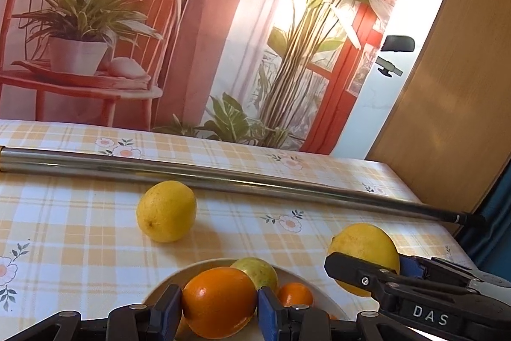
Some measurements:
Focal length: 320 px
Side to side, the width of the lemon at [166, 211] is about 2.1 inches.
From where the picture was taken, the long metal pole at [180, 171] is about 14.2 inches away.
As the crow flies, the small orange at [295, 295] to the long metal pole at [180, 171] is 7.5 inches.
Along the camera's viewing axis, the lemon at [166, 211] is 10.9 inches out.
Along the camera's viewing axis, the worktop at [10, 218] is 10.5 inches out.
